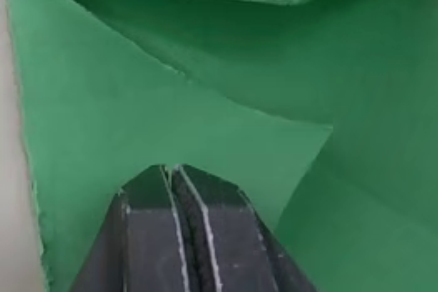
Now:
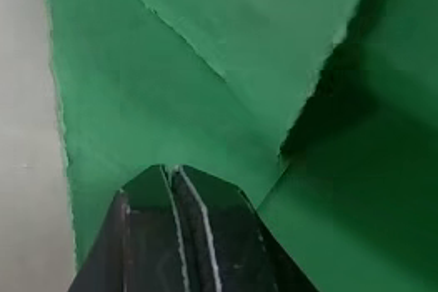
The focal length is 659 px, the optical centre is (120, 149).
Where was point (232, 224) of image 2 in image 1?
on the gripper
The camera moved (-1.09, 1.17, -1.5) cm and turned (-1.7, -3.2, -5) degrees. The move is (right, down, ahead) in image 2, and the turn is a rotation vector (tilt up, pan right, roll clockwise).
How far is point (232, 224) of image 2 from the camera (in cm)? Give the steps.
Match in image 1: it moves with the camera, so can't triangulate
Depth ≈ 7.2 cm
